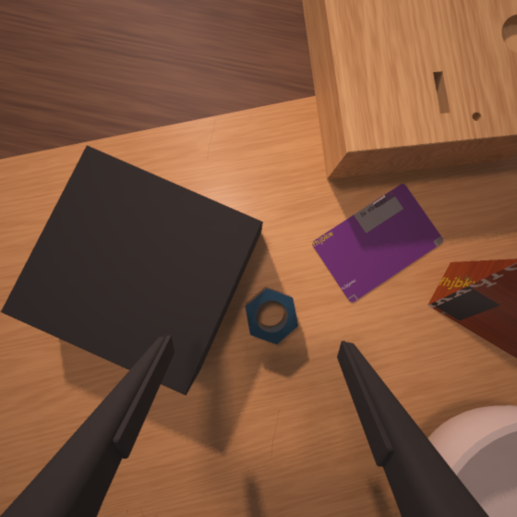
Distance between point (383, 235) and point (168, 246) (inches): 6.0 inches
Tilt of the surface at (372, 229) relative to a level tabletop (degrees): 0 deg
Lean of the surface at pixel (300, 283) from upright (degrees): 90 deg
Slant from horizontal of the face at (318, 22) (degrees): 90 deg
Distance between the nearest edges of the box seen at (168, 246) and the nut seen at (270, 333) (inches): 0.4 inches
